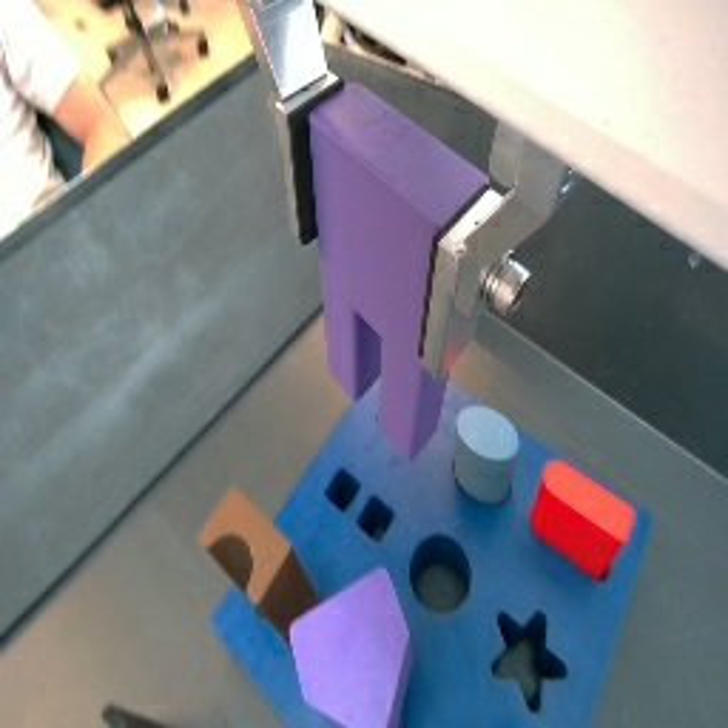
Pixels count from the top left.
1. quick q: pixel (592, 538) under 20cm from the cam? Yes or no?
No
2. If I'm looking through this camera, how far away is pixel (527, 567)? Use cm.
30.6cm
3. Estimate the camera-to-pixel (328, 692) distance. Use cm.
19.8cm
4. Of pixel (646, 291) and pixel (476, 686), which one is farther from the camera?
Pixel (646, 291)
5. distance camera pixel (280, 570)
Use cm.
23.1cm
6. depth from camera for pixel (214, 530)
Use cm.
24.4cm
